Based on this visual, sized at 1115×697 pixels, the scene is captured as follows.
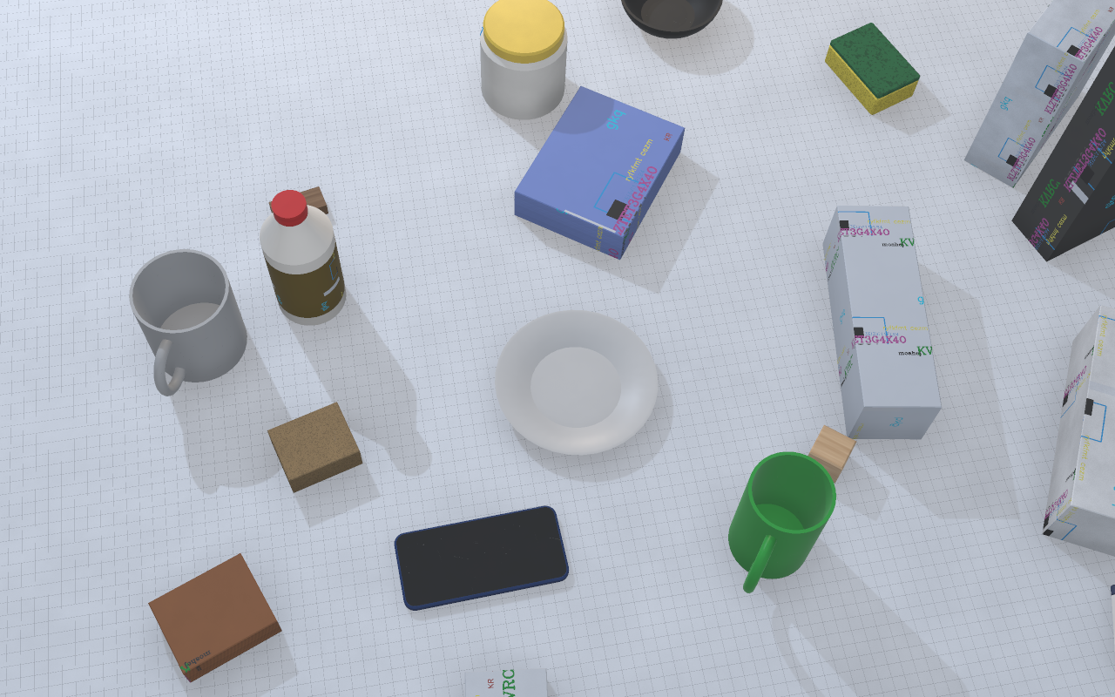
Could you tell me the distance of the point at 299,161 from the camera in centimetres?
135.8

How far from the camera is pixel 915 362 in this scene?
118.9cm

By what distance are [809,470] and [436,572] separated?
0.331 metres

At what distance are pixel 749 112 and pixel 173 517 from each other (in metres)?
0.719

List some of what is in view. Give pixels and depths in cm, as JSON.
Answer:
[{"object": "phone", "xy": [480, 558], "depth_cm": 115.0}, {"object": "mug", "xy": [184, 304], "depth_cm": 126.3}]

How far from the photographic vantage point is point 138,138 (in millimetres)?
1366

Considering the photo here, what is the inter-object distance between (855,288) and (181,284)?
2.066ft

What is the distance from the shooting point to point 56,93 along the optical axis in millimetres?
1390

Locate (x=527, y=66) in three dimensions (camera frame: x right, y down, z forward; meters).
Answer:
(-0.030, -0.282, 1.317)

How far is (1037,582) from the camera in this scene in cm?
116.5

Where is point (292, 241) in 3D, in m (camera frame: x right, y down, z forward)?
(-0.234, -0.094, 1.160)

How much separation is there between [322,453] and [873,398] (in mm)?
491

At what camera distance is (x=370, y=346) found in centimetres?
125.7

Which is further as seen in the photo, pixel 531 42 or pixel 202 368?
pixel 531 42

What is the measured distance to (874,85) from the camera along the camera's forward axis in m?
1.388

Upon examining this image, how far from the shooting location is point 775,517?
1.182 m

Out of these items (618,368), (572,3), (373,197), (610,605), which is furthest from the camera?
(572,3)

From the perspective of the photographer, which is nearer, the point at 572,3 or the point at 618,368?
the point at 618,368
